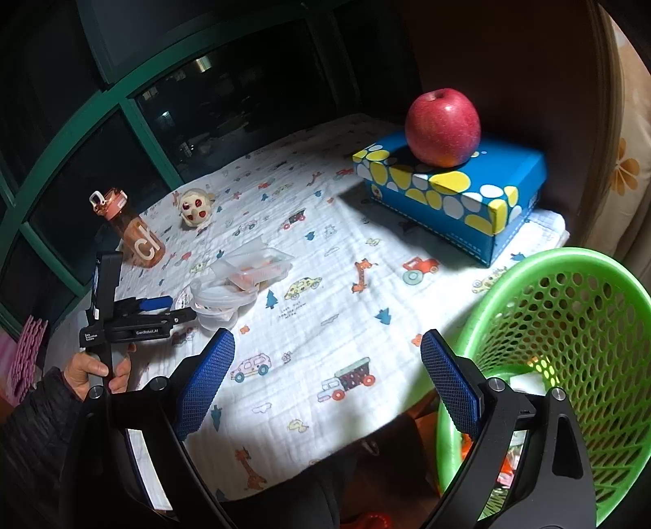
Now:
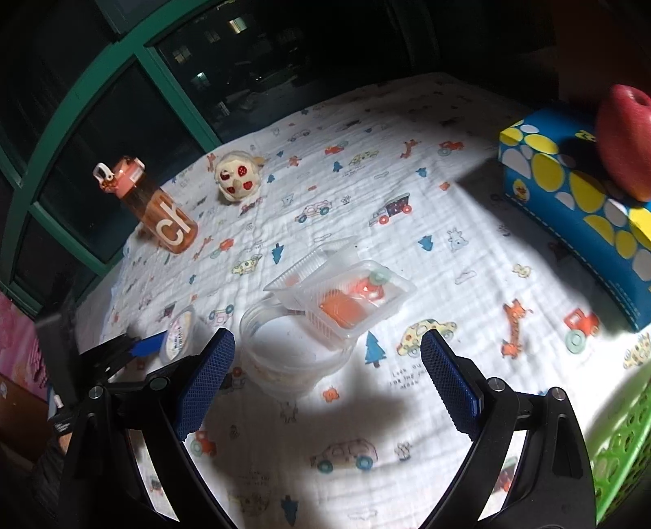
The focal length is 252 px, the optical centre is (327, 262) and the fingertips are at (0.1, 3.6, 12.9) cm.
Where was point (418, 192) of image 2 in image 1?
[311, 207]
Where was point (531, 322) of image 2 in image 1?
[376, 270]
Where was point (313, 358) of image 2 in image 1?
[232, 304]
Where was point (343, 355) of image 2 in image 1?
[250, 301]
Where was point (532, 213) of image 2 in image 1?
[387, 205]
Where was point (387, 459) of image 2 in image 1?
[277, 364]
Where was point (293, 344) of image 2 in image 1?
[220, 295]
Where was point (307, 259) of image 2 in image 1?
[236, 254]
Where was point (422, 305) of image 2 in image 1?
[301, 270]
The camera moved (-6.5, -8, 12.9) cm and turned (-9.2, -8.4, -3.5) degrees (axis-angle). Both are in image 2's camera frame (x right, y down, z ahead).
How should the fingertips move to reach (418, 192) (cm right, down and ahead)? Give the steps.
Match in image 1: (311, 207)
Lens distortion: too large to triangulate
Depth ≈ 27.6 cm
Right of the camera ≈ 10.7 cm
Down from the camera ≈ -8.3 cm
Offset = (right, down, depth) − fingertips = (10.7, -8.3, 27.6) − (0.1, 3.6, 12.9) = (10.6, -11.9, 14.7) cm
Between the fingers? no
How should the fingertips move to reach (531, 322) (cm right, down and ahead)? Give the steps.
Match in image 1: (376, 270)
Lens distortion: too large to triangulate
Depth ≈ 14.7 cm
Right of the camera ≈ 16.3 cm
Down from the camera ≈ 4.8 cm
Offset = (right, down, depth) − fingertips = (16.3, 4.8, 14.7) − (0.1, 3.6, 12.9) = (16.2, 1.2, 1.8) cm
Between the fingers? no
